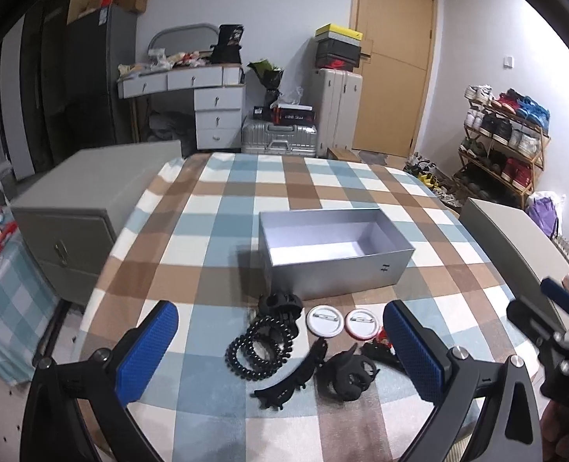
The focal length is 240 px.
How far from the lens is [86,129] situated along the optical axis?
1.327 m

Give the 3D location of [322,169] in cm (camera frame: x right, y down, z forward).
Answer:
(9.8, -15.9, 60.3)

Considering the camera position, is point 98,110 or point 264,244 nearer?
point 264,244

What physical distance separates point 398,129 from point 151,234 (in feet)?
8.063

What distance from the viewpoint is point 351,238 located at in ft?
1.190

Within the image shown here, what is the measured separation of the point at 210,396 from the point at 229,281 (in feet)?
0.476

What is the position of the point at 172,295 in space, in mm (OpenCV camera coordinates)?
(-134, 77, 258)

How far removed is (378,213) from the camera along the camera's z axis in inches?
13.41

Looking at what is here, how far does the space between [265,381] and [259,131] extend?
55.55 inches

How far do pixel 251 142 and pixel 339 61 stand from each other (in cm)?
89.6

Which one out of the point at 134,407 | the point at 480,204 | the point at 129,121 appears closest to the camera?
the point at 134,407

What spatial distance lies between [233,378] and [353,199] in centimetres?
40.6

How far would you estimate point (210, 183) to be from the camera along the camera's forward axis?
48.7 cm

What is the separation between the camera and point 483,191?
117.1 cm

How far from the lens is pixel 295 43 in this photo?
1.562m

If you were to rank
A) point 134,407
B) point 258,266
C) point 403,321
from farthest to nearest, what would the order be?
point 258,266, point 134,407, point 403,321

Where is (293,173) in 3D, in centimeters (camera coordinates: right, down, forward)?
(2.2, -13.8, 56.4)

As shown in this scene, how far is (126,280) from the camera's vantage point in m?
0.264

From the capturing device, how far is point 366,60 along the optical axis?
1.670 m

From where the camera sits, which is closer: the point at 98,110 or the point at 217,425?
the point at 217,425

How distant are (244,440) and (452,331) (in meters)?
0.275

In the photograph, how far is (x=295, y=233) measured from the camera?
0.331 m

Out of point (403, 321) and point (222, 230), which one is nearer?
point (403, 321)
